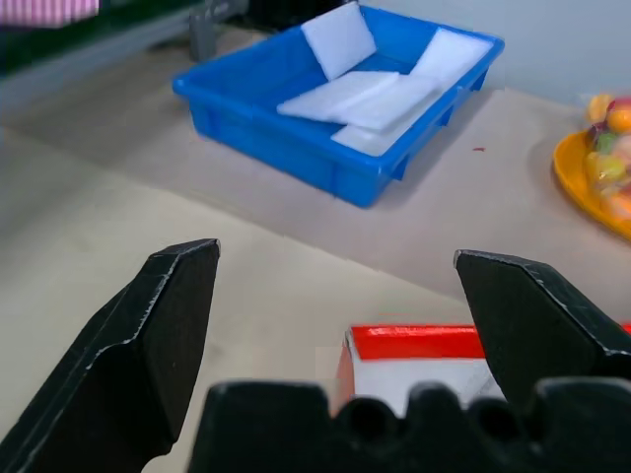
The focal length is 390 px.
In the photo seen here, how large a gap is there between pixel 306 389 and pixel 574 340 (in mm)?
44

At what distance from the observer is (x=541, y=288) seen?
7.0 cm

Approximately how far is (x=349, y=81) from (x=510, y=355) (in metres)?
0.45

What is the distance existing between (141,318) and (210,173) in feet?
1.07

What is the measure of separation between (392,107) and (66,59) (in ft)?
1.08

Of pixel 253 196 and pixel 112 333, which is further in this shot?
pixel 253 196

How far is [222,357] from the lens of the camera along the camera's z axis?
0.24m

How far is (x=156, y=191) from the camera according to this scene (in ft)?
1.14

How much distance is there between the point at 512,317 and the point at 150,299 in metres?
0.07

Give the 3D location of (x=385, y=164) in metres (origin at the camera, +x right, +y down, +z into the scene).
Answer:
(0.055, -0.053, 0.295)

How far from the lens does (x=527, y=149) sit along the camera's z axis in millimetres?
439

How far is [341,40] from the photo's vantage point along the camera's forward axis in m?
0.52

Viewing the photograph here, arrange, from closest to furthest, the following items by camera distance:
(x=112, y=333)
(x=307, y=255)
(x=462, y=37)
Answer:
(x=112, y=333) → (x=307, y=255) → (x=462, y=37)

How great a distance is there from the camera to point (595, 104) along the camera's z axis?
15.71 inches

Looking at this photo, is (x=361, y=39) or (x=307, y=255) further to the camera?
(x=361, y=39)

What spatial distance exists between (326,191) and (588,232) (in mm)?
236

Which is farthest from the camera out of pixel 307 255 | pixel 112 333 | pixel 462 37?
pixel 462 37

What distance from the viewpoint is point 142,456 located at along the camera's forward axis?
0.06m

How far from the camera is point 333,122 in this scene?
1.361 feet

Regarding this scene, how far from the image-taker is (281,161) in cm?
35.7

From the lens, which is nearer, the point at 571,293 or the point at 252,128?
the point at 571,293

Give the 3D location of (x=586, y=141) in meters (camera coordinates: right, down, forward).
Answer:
(0.281, -0.096, 0.398)

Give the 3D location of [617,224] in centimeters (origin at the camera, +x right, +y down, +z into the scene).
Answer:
(24.9, -0.8, 31.6)
